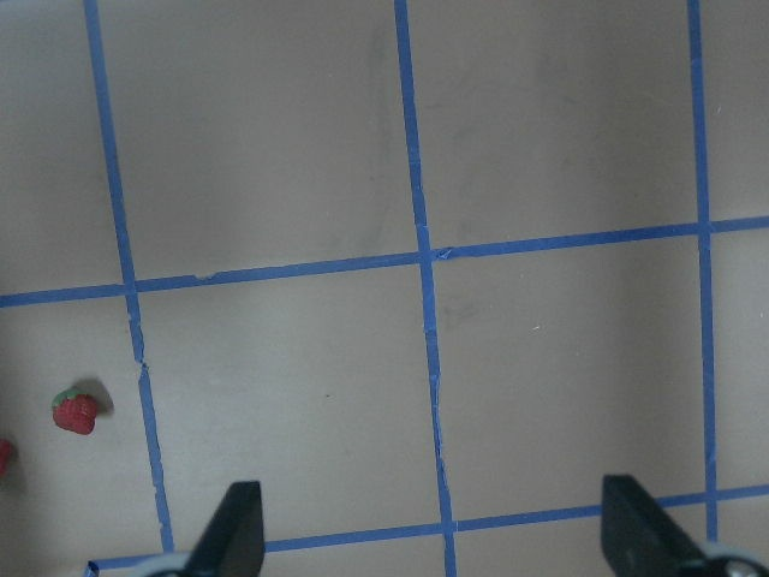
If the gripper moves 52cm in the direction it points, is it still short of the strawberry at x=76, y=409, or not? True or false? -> False.
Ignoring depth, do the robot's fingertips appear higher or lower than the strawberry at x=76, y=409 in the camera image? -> Lower.
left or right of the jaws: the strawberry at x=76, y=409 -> Left.
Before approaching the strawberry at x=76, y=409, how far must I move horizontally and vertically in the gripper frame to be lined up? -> 25.8cm left, then 6.4cm down.
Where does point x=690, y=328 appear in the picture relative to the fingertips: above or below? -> Above.
